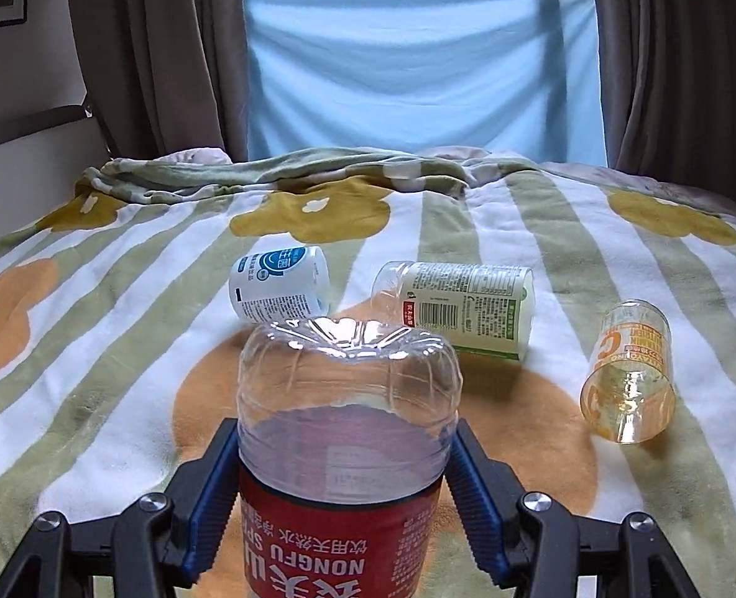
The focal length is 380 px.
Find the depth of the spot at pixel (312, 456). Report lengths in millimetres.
76 millimetres.

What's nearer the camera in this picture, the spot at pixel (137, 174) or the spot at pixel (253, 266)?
The closer one is the spot at pixel (253, 266).

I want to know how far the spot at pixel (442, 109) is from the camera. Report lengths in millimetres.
980 millimetres.

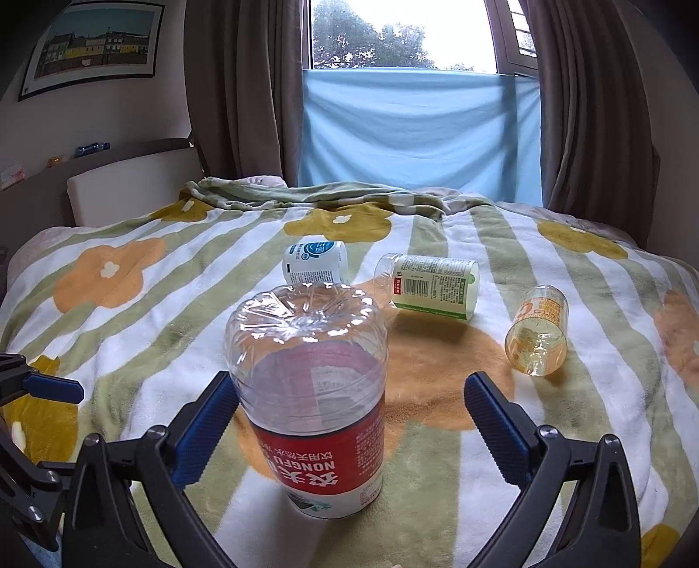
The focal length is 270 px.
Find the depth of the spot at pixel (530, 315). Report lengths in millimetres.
189 millimetres.

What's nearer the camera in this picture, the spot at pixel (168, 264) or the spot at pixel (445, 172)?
The closer one is the spot at pixel (168, 264).

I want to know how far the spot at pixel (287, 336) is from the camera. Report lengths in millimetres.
80 millimetres.

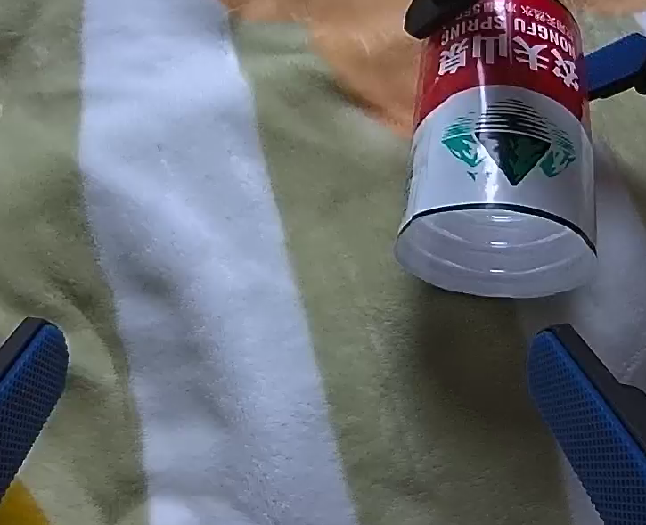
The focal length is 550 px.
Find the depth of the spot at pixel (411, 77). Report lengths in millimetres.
214 millimetres.

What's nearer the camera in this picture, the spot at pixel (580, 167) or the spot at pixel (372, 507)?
The closer one is the spot at pixel (580, 167).

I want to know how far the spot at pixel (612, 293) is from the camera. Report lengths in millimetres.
186 millimetres.

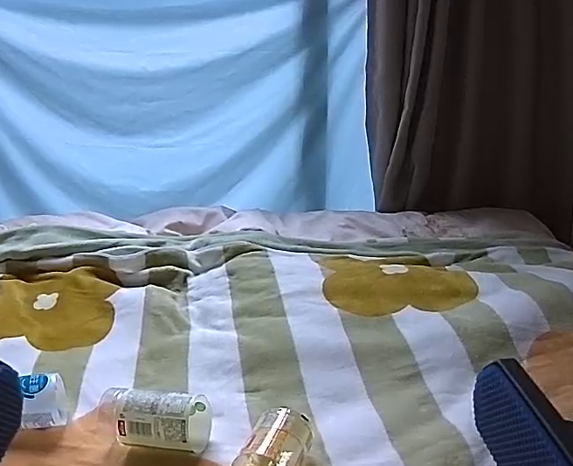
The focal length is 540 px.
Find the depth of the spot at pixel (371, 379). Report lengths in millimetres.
639 millimetres.

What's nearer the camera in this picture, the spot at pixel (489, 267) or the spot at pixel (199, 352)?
The closer one is the spot at pixel (199, 352).

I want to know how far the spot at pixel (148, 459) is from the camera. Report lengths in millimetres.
501 millimetres.

